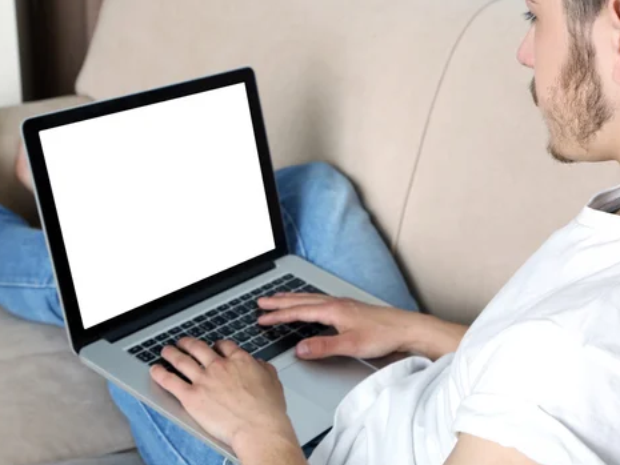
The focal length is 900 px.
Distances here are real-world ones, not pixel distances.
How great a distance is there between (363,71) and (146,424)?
2.02ft

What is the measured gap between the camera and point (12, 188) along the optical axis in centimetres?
162

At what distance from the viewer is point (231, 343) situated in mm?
982

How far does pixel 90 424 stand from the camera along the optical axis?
1.14 m

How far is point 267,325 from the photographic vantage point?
114 cm

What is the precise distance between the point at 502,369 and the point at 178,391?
43 cm

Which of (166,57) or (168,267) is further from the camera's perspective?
(166,57)

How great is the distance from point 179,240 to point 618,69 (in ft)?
2.15

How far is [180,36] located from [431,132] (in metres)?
0.58

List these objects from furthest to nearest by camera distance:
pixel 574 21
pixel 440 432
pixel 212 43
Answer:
pixel 212 43 > pixel 440 432 > pixel 574 21

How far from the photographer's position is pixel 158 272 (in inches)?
44.4

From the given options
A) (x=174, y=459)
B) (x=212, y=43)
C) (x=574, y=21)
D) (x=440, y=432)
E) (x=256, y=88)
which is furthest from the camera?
(x=212, y=43)

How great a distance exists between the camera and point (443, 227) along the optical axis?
4.03 feet

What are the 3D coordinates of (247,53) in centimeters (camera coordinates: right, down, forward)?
(-11, -30, 151)

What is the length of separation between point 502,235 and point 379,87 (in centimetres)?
31

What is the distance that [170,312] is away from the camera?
44.7 inches

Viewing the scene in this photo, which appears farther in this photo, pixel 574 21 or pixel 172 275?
pixel 172 275

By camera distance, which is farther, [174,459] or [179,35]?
[179,35]

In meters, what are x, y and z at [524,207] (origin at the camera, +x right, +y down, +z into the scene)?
(0.27, -0.03, 1.14)

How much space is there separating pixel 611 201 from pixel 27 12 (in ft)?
5.72

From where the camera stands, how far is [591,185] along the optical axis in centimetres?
108

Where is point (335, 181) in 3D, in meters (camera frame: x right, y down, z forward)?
(0.04, -0.07, 1.32)

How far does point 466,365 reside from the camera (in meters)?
0.71
